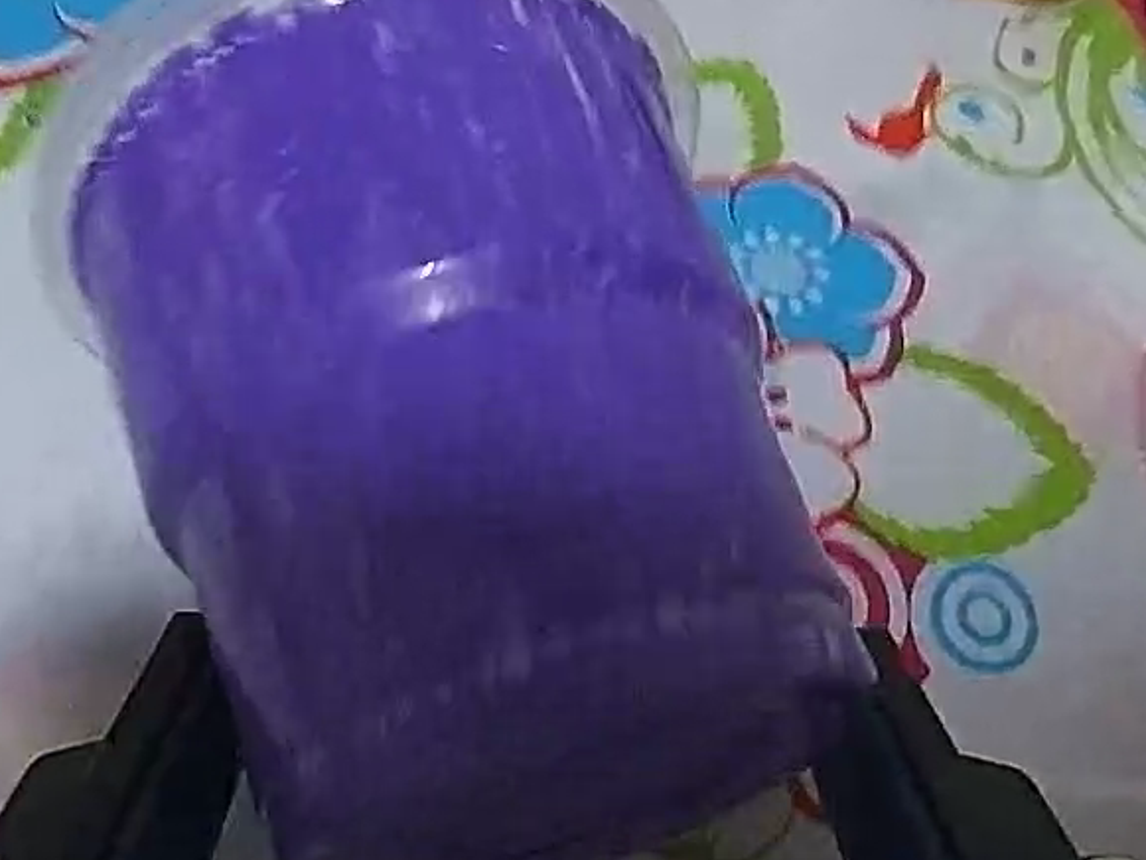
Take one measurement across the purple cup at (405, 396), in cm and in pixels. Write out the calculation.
True size ≈ 5.7 cm
Edge pixels: (136, 477), (745, 295)
Size in the image = √((745 - 136)² + (477 - 295)²) = 636 px
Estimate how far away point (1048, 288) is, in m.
0.18
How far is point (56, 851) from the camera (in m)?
0.08
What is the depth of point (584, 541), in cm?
8.7
